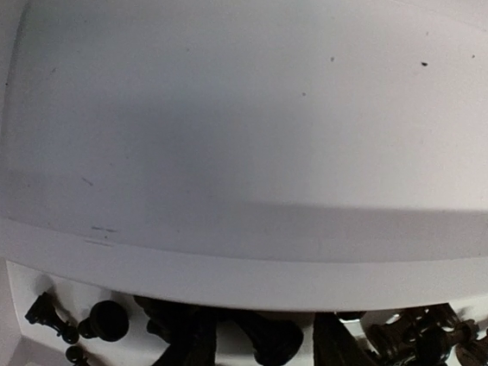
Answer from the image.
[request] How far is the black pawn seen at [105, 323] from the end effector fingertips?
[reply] About 5.8 centimetres
